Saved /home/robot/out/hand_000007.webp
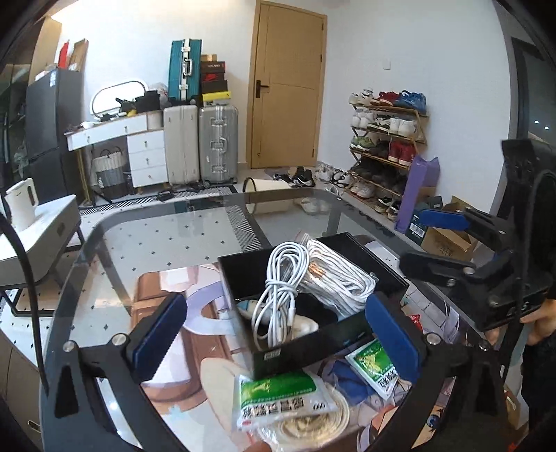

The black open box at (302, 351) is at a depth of 15.6 centimetres.
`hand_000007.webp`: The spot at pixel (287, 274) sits 21.2 centimetres from the camera.
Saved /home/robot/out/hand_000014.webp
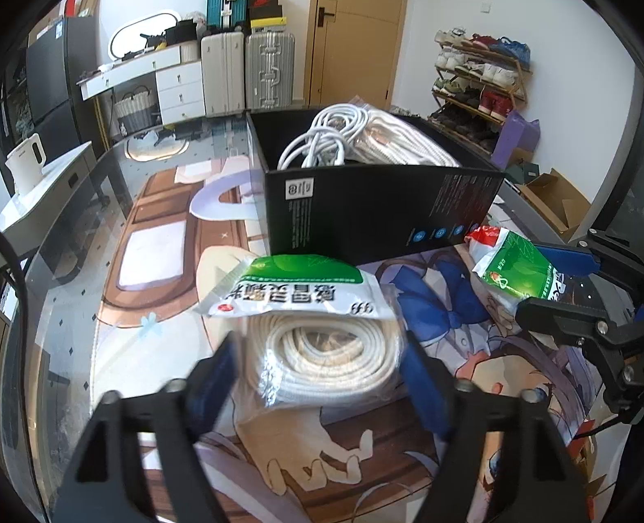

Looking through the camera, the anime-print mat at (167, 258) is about 15.7 centimetres away.
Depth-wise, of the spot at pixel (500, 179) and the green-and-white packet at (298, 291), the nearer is the green-and-white packet at (298, 291).
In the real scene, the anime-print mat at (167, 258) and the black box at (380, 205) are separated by 14.8 centimetres, point to point.
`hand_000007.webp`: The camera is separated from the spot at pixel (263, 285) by 25.9 centimetres.
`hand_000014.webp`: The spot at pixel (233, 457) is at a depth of 8.2 centimetres.
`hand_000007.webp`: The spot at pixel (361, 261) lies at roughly 25.5 centimetres from the camera.
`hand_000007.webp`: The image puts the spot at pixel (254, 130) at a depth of 220.8 centimetres.
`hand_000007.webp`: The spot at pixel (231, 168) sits 185.5 centimetres from the camera.
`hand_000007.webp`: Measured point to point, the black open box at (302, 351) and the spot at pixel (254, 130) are 241.2 centimetres apart.
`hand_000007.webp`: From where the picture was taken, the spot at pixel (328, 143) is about 239.4 centimetres away.
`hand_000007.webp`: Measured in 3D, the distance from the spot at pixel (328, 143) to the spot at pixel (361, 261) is 246.3 centimetres.
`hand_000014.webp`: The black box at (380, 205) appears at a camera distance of 13.2 centimetres.
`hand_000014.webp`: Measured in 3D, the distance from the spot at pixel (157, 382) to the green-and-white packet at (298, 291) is 9.1 centimetres.
